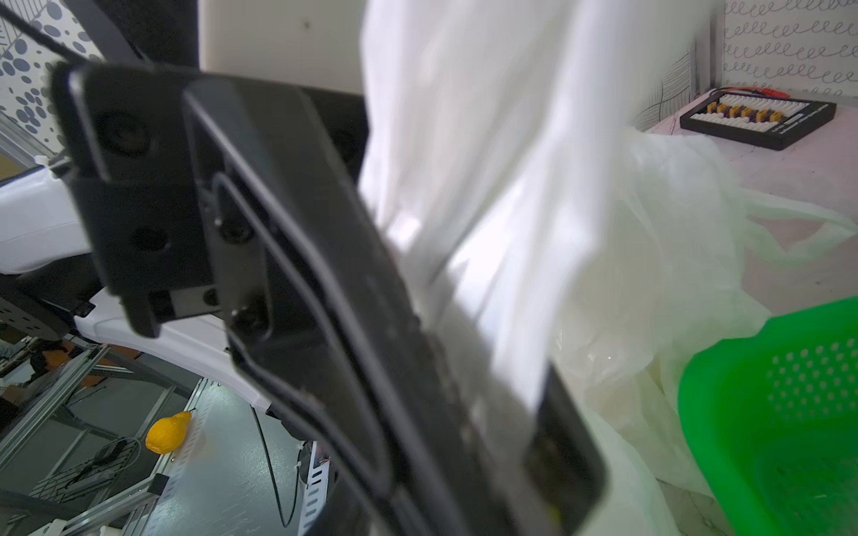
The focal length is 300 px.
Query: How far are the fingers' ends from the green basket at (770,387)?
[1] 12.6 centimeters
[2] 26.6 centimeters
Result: 2
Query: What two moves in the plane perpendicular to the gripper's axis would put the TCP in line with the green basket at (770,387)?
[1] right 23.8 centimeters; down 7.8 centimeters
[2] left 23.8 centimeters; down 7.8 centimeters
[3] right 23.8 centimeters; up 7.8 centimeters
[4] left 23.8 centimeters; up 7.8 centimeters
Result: 1
